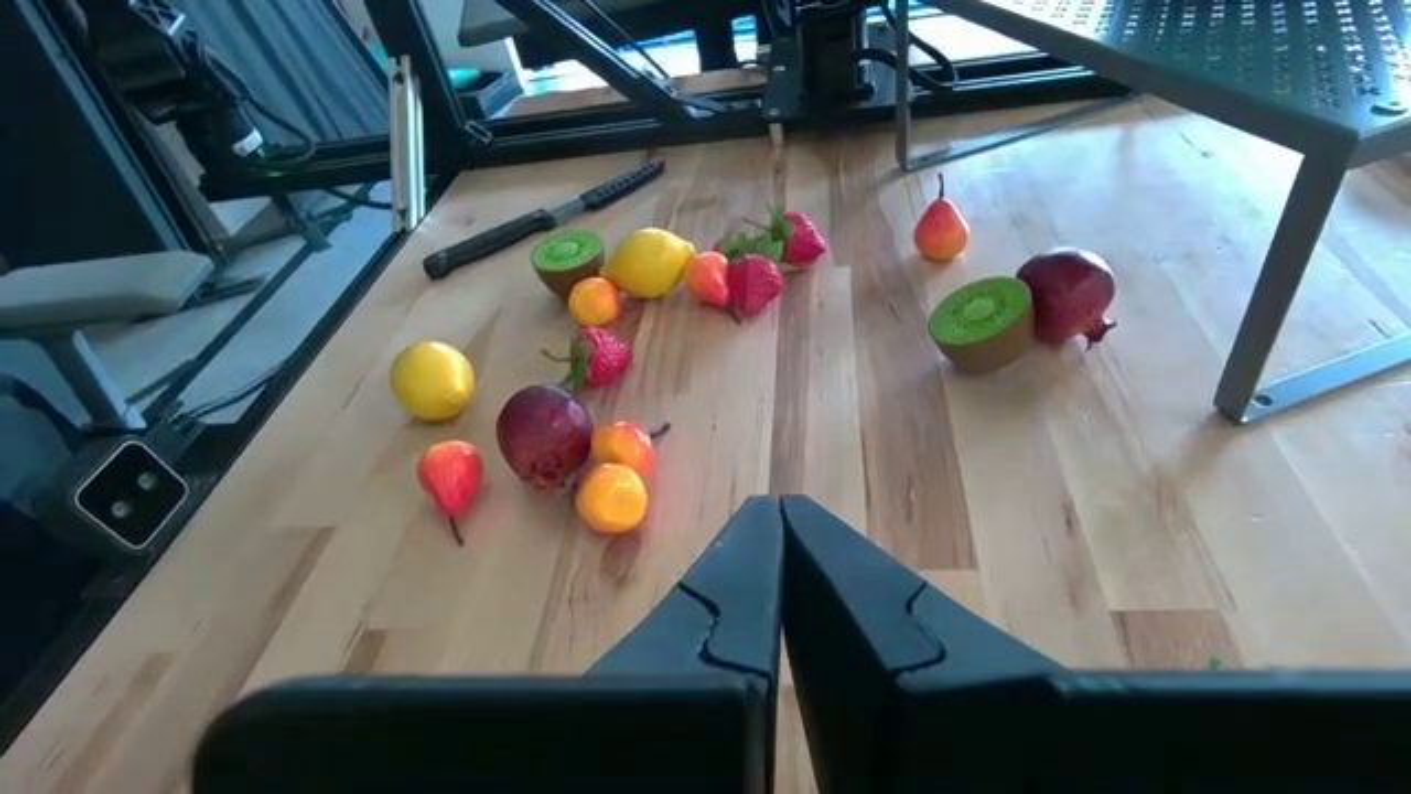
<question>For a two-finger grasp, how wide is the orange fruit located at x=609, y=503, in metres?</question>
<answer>approx. 0.031 m</answer>
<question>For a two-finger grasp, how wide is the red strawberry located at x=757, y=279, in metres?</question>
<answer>approx. 0.032 m</answer>
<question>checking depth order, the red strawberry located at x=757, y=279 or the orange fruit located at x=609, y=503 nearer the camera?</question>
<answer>the orange fruit</answer>
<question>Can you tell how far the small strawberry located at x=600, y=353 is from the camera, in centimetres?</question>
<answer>approx. 39.7 cm</answer>
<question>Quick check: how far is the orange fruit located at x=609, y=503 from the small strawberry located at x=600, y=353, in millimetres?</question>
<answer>approx. 110 mm</answer>
